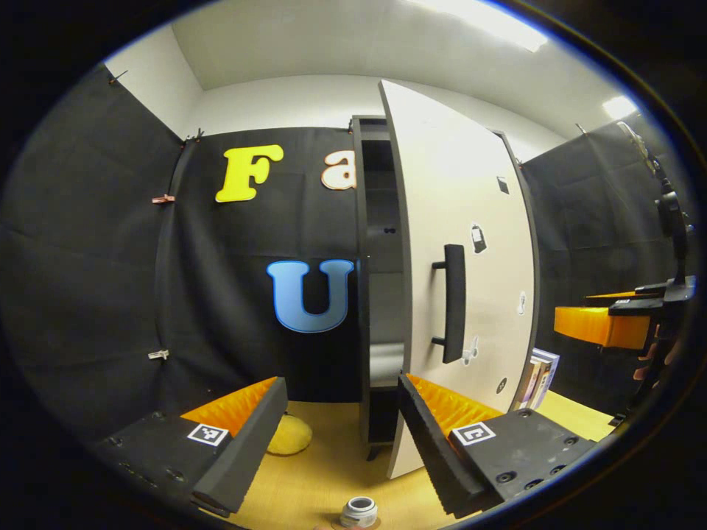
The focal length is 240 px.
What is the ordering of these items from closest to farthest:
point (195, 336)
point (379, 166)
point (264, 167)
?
point (379, 166) < point (195, 336) < point (264, 167)

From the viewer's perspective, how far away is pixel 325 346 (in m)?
0.813

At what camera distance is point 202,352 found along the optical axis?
0.747 meters

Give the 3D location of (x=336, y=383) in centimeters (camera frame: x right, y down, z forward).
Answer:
(-5.8, 51.7, 80.1)

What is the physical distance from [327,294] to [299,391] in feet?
1.531

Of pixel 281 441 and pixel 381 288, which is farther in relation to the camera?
pixel 381 288

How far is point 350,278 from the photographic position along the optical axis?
0.848 meters

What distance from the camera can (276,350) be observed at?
2.601ft

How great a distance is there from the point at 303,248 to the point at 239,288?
0.296 m

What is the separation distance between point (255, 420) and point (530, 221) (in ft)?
1.777

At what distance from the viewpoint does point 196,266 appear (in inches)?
30.66

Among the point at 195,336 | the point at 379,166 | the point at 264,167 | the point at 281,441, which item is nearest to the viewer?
the point at 281,441

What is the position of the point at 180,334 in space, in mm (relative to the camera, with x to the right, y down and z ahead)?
(-695, 320, 726)

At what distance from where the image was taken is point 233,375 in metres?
0.760

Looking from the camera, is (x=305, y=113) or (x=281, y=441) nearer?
(x=281, y=441)

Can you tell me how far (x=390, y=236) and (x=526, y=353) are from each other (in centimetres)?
53.0

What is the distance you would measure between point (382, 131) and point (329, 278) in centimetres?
57.8

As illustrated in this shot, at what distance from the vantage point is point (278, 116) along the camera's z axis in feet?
3.028

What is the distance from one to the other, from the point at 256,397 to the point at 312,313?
0.729 meters

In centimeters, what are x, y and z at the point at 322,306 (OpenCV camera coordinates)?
(-11.2, 17.0, 82.7)

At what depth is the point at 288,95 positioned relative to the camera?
946 mm

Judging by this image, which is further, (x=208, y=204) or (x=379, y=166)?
(x=208, y=204)

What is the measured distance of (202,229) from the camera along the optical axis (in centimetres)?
79.8
